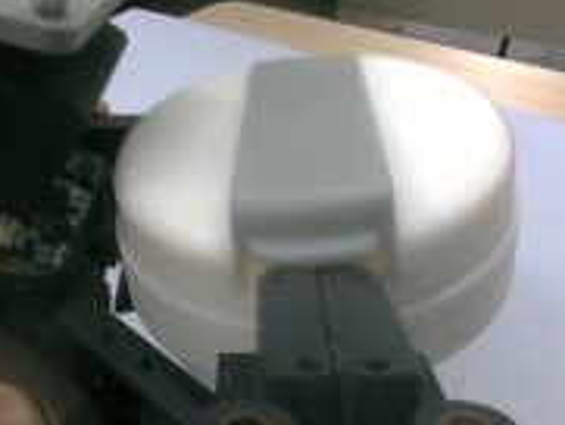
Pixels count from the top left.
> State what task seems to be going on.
A gripper seems to be opening or closing the latch of a round container.
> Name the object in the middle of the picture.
A round white container with a grey latch
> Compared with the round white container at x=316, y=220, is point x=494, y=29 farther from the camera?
Yes.
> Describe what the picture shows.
A dark grey gripper is up against a round white container with a grey band across its top, with a white surface and a wooden edge behind it.
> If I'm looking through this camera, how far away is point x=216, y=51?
47.4 cm.
